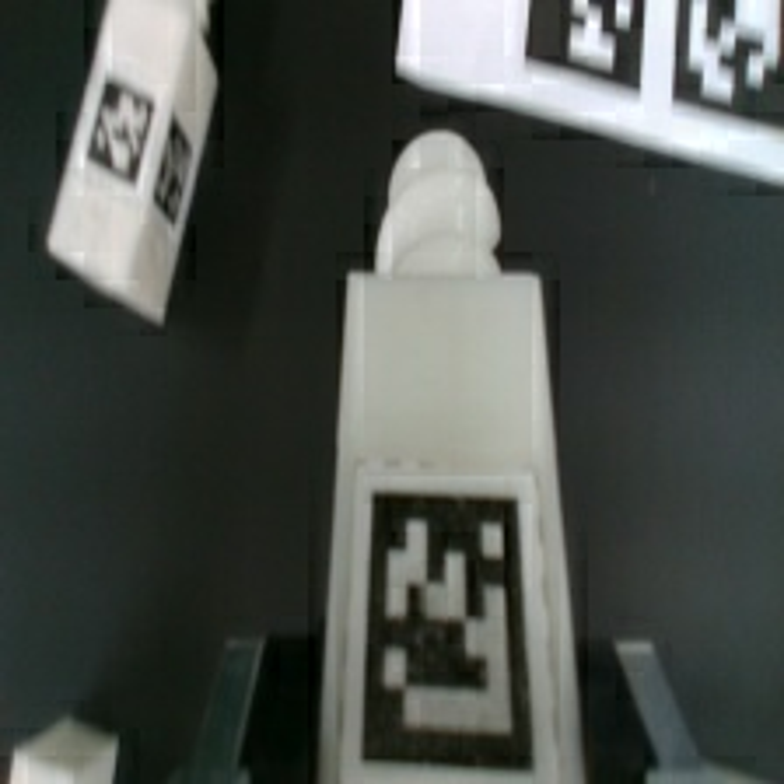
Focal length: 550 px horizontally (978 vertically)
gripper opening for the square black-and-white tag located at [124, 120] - 0.7 in
